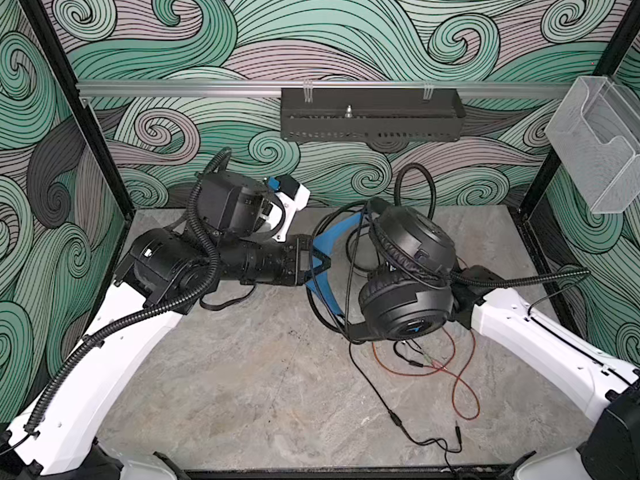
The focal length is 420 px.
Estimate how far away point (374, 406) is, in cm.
87.5
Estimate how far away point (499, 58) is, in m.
0.948
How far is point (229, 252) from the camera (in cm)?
48.1
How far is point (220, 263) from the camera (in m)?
0.446
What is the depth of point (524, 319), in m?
0.523
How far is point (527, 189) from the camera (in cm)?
124.0
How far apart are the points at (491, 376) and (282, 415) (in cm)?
46.1
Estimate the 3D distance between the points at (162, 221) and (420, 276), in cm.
96.9
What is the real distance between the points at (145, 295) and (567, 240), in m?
1.099
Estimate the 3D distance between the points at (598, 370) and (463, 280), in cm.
18.6
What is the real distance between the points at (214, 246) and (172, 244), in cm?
4.3
